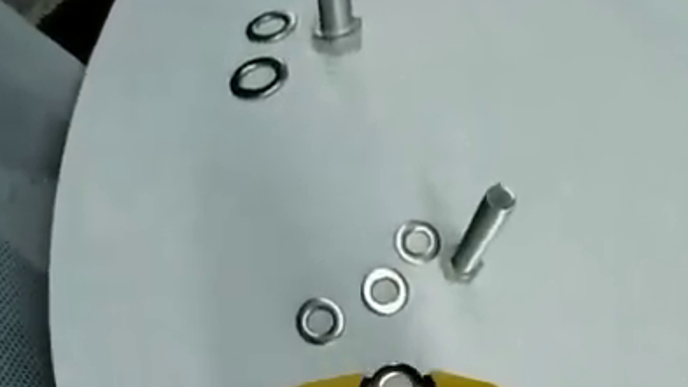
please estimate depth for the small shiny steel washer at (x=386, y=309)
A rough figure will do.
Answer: Approx. 6 in
